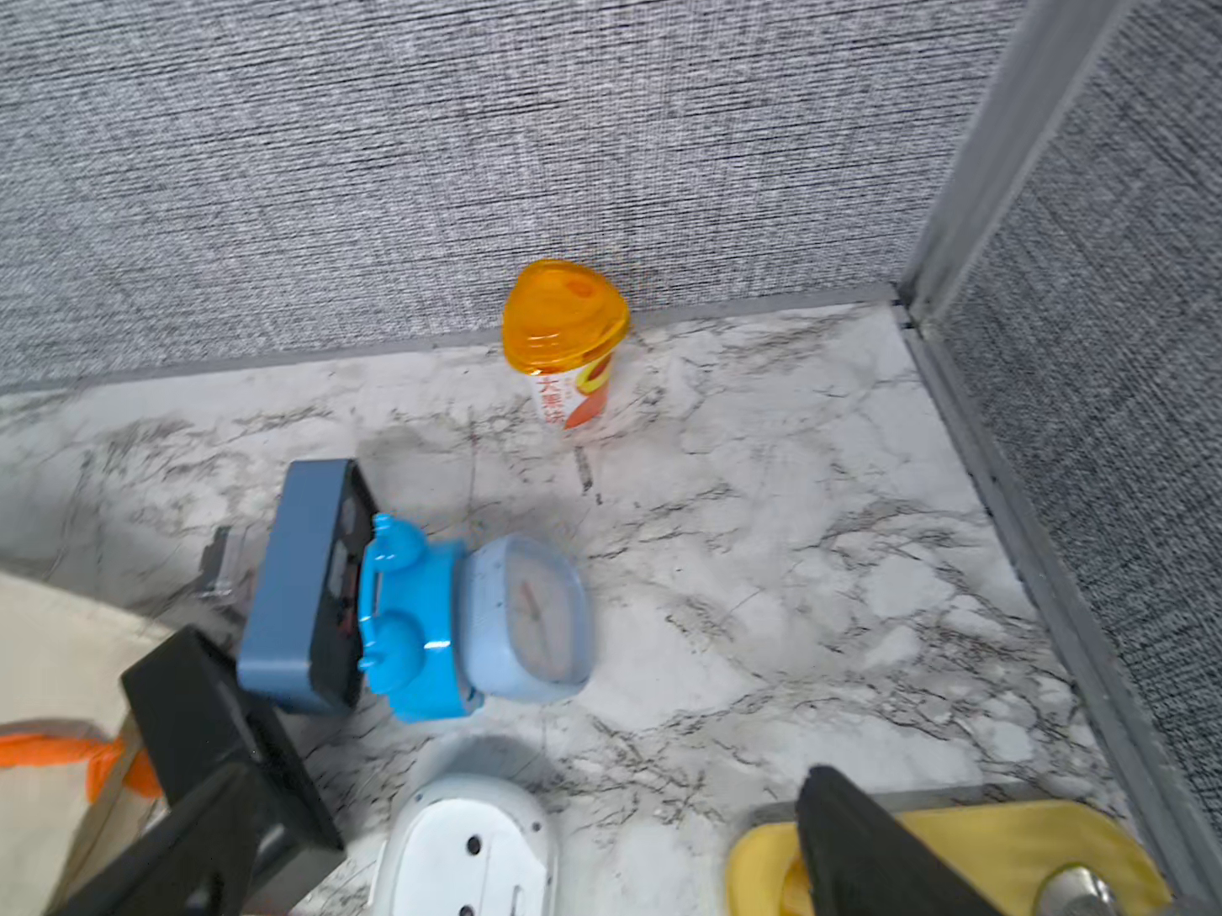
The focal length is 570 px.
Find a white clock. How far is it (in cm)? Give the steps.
Location: (464, 886)
Endpoints: (373, 888), (556, 888)
Apparent size = 556 − 373 = 183 px
Actual size ≈ 10.0 cm
Depth = focal length × actual size / apparent size = 570 × 10.0 / 183 = 31.1 cm
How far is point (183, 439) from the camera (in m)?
0.563
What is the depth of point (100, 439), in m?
0.578
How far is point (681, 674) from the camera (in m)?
0.382
